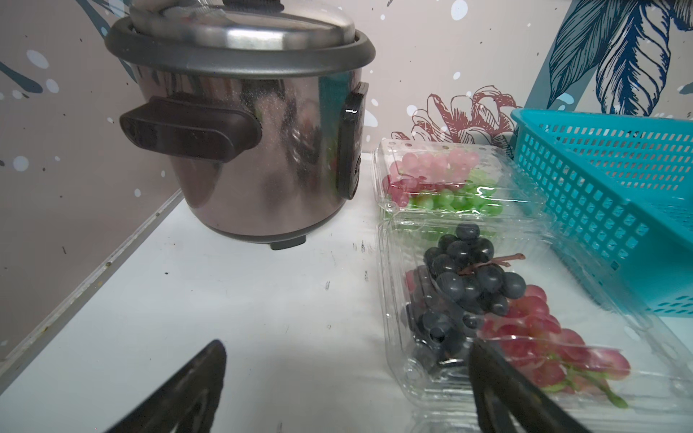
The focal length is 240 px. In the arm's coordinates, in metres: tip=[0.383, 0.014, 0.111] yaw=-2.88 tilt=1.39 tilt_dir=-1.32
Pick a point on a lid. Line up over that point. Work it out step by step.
Lid: at (242, 24)
Where the gripper would land: (334, 428)
Gap right in the picture ≈ -0.068 m
Gap up in the picture ≈ 0.132 m
Picture right, in the arm's axes = (cos(yaw), sin(yaw)) = (cos(-2.88), sin(-2.88)) = (-0.966, -0.259)
Picture up, in the arm's axes = (-sin(yaw), cos(yaw)) = (0.259, -0.966)
Move = gap right × picture right + gap up × picture up = -0.068 × (-0.966, -0.259) + 0.132 × (0.259, -0.966) = (0.100, -0.110) m
Target = tip + move = (0.383, 0.014) + (0.100, -0.110) = (0.483, -0.096) m
Length of the move = √(0.100² + (-0.110)²) = 0.149 m
Lined up before the move (within 0.02 m)? 0.149 ≥ 0.02, so no
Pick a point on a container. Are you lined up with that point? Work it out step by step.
Container: at (622, 331)
Where the gripper would land: (334, 428)
Gap right in the picture ≈ 0.256 m
Gap up in the picture ≈ 0.067 m
Picture right, in the arm's axes = (cos(yaw), sin(yaw)) = (cos(-2.88), sin(-2.88)) = (-0.966, -0.259)
Picture up, in the arm's axes = (-sin(yaw), cos(yaw)) = (0.259, -0.966)
Move = gap right × picture right + gap up × picture up = 0.256 × (-0.966, -0.259) + 0.067 × (0.259, -0.966) = (-0.230, -0.131) m
Target = tip + move = (0.383, 0.014) + (-0.230, -0.131) = (0.153, -0.117) m
Length of the move = √((-0.230)² + (-0.131)²) = 0.265 m
Lined up (within 0.02 m)? 0.265 ≥ 0.02, so no
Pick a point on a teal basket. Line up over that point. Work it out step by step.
Teal basket: at (629, 220)
Where the gripper would land: (334, 428)
Gap right in the picture ≈ 0.232 m
Gap up in the picture ≈ 0.108 m
Picture right, in the arm's axes = (cos(yaw), sin(yaw)) = (cos(-2.88), sin(-2.88)) = (-0.966, -0.259)
Picture up, in the arm's axes = (-sin(yaw), cos(yaw)) = (0.259, -0.966)
Move = gap right × picture right + gap up × picture up = 0.232 × (-0.966, -0.259) + 0.108 × (0.259, -0.966) = (-0.196, -0.164) m
Target = tip + move = (0.383, 0.014) + (-0.196, -0.164) = (0.187, -0.150) m
Length of the move = √((-0.196)² + (-0.164)²) = 0.256 m
Lined up before the move (within 0.02 m)? 0.256 ≥ 0.02, so no
